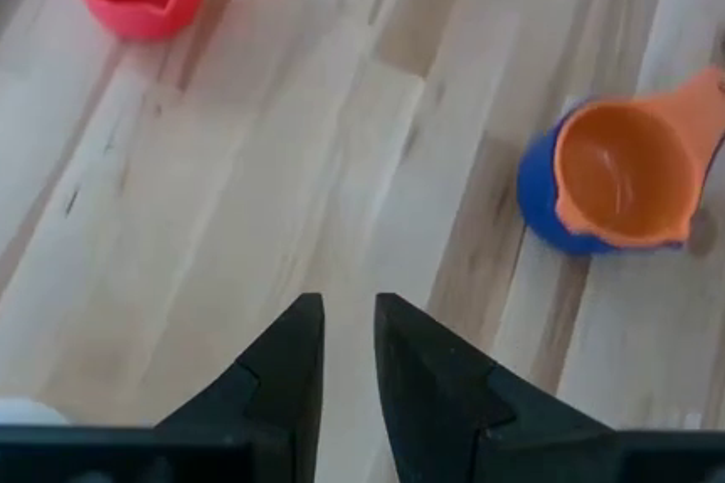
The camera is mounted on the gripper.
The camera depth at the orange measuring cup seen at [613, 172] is 13 in.
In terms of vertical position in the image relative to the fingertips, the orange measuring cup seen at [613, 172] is further up.
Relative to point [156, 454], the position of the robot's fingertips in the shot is higher.
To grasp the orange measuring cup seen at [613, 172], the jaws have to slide right.
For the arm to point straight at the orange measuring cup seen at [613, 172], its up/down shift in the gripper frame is 1 in down.
